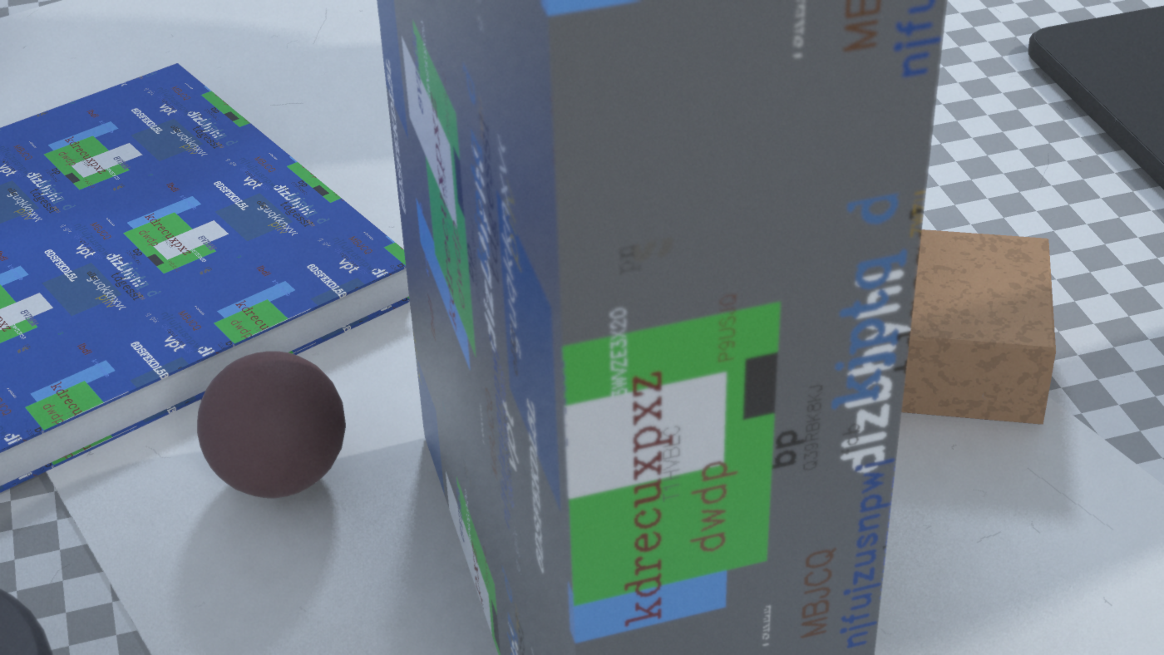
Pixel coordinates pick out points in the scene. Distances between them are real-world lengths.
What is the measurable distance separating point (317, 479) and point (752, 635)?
173 mm

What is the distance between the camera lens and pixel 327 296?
54.2 cm

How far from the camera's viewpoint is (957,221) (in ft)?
1.937

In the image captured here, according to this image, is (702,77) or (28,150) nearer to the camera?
(702,77)

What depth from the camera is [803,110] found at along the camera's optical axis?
0.902 ft

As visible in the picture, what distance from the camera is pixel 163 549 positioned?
0.479 meters

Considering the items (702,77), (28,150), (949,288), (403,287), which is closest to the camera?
(702,77)

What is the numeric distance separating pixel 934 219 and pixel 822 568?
0.894 ft

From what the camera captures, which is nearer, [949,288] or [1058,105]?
[949,288]

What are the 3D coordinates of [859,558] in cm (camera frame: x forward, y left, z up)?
(34.2, -5.3, -4.4)

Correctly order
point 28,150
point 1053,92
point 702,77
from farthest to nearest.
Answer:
1. point 1053,92
2. point 28,150
3. point 702,77

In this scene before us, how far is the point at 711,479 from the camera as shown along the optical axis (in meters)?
0.318

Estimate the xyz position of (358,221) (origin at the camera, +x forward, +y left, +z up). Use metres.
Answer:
(0.572, 0.071, 0.034)

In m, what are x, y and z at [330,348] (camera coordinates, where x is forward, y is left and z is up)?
(0.545, 0.076, -0.006)

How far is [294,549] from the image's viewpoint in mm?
478

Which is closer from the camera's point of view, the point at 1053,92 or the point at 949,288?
the point at 949,288

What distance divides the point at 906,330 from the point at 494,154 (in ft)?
0.256

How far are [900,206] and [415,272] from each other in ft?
0.622

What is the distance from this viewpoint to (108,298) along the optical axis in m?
0.544

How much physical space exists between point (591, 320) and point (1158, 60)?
1.410ft

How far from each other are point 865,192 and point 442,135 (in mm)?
110

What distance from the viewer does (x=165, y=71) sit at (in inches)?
25.60

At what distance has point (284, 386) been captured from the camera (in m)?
0.472
